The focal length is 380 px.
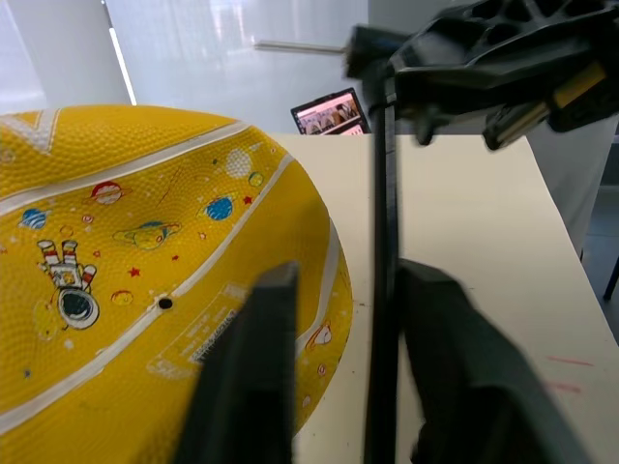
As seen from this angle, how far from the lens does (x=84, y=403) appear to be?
4.29 inches

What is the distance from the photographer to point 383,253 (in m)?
0.10

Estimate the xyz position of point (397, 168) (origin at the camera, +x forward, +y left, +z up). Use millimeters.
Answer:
(103, -23, 17)

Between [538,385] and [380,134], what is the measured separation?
68mm

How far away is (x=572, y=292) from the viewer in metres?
0.26

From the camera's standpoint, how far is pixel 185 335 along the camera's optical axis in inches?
5.79

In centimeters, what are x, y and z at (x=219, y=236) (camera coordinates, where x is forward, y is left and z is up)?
(18.3, 4.4, -0.2)

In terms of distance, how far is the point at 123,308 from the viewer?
0.474ft

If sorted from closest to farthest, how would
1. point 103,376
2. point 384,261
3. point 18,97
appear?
point 384,261
point 103,376
point 18,97

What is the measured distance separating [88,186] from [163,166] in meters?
0.03

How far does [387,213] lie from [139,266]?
4.40 inches

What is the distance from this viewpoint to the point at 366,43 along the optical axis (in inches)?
4.22

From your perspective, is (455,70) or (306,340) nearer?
(455,70)

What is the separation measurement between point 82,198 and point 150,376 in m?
0.07

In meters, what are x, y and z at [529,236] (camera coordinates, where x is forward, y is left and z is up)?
(0.327, -0.189, -0.003)

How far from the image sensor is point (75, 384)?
11.2 cm

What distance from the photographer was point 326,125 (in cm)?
96.8

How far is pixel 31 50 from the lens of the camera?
72.1 centimetres

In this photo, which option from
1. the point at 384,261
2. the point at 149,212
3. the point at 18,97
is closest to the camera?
the point at 384,261

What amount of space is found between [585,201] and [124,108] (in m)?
1.09

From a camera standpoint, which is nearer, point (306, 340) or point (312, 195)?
point (306, 340)

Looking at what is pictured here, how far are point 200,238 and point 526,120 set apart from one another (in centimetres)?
14.2

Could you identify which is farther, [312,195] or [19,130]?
[312,195]
